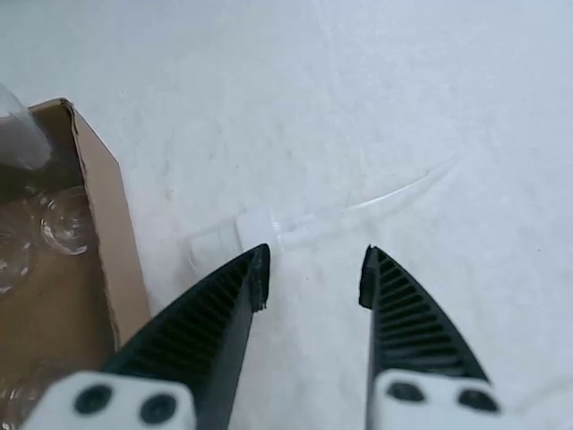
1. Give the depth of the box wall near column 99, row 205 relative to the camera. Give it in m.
I'd estimate 0.165m.
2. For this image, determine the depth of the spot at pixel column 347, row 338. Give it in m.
Maybe 0.181m.
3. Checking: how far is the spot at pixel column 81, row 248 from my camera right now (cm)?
I'd estimate 20.2cm.
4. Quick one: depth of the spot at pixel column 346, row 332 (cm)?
18.2cm or so.
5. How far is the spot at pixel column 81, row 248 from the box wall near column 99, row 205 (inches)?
I'd say 2.0in.
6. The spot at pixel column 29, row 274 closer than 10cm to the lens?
no
